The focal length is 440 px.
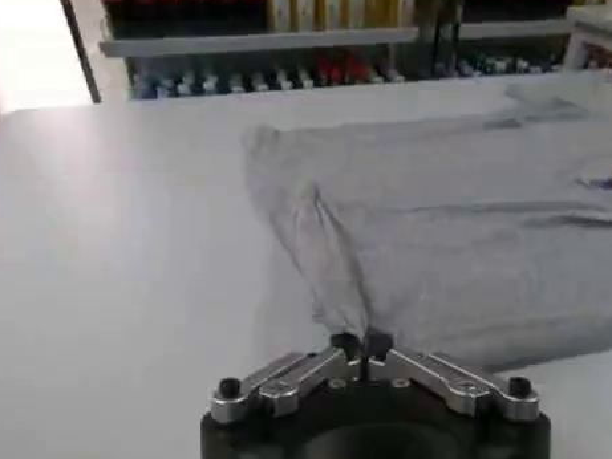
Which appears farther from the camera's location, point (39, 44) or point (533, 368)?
point (39, 44)

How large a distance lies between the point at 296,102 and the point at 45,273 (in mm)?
352

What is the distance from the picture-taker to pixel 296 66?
1.45 m

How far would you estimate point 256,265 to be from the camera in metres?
0.29

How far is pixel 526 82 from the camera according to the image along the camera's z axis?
593 millimetres

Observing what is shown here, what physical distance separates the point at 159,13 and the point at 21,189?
98.7cm

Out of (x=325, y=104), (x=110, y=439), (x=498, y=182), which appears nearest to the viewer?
(x=110, y=439)

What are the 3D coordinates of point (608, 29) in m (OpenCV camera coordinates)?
(0.754, -0.498, 1.040)

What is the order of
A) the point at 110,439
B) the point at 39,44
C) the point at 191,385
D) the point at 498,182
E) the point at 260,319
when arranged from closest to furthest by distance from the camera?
the point at 110,439, the point at 191,385, the point at 260,319, the point at 498,182, the point at 39,44

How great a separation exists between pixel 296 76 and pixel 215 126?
3.202ft

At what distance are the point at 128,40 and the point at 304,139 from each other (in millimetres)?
961

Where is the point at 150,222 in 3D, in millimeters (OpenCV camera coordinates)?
(-117, -5, 339)

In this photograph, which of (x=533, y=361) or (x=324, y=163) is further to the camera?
(x=324, y=163)

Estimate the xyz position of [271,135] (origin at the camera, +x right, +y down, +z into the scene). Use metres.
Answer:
(-0.035, -0.096, 0.455)

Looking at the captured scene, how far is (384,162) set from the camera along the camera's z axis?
385mm

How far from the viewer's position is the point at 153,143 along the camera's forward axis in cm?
45.9

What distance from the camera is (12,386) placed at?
0.22m

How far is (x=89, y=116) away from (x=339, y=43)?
907 mm

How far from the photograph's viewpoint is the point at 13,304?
27.1cm

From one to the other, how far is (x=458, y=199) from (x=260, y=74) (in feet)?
4.01

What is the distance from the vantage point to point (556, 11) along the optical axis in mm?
1308

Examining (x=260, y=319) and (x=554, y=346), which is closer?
(x=554, y=346)

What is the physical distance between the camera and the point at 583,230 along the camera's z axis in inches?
11.09
